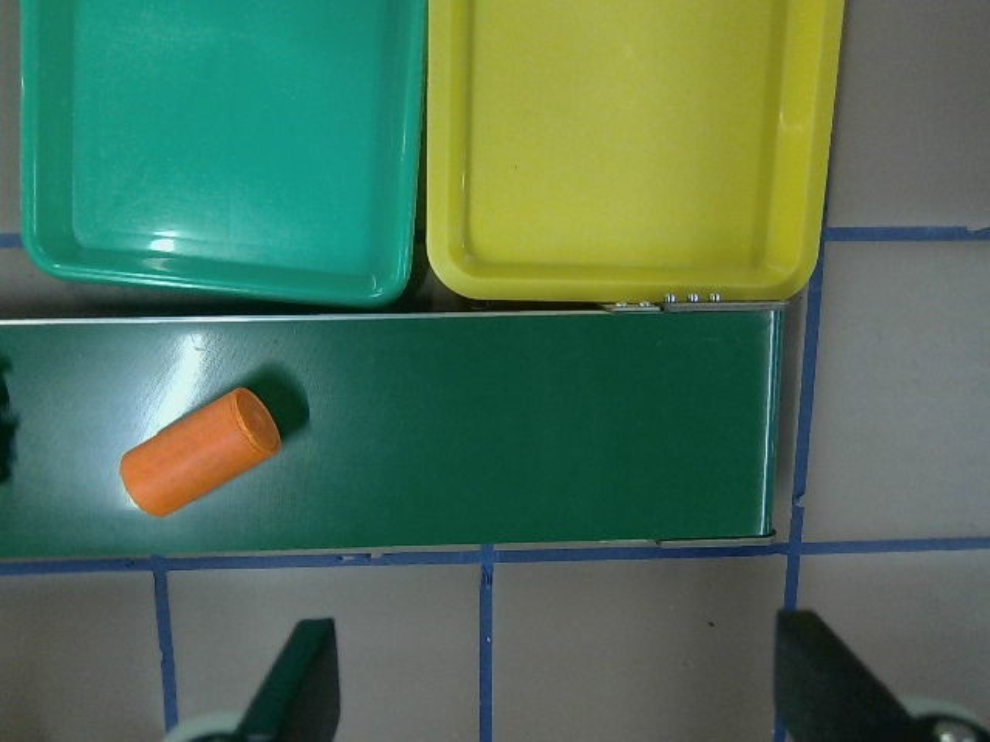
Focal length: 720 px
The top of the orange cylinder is 10 cm above the table.
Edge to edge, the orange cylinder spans 5 cm.
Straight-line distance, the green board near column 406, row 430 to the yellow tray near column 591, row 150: 23 cm.
